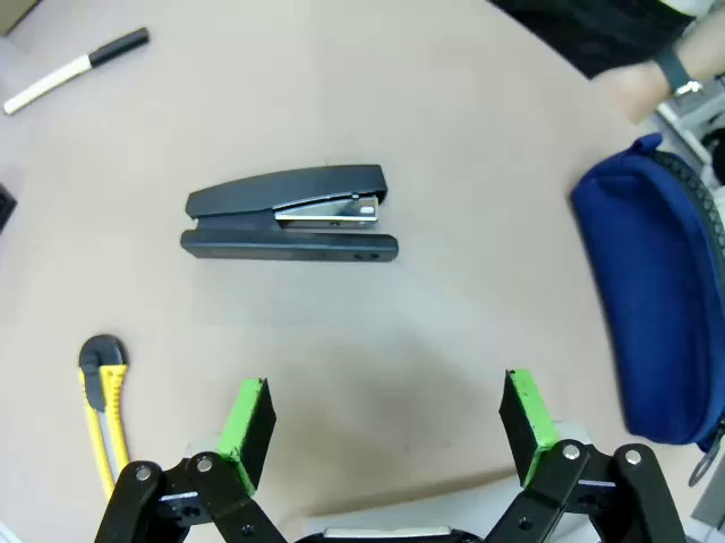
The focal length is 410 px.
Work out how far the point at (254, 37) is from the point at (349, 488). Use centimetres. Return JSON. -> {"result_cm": 31.7}
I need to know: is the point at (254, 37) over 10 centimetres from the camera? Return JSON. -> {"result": true}
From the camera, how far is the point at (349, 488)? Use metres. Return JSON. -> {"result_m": 0.237}
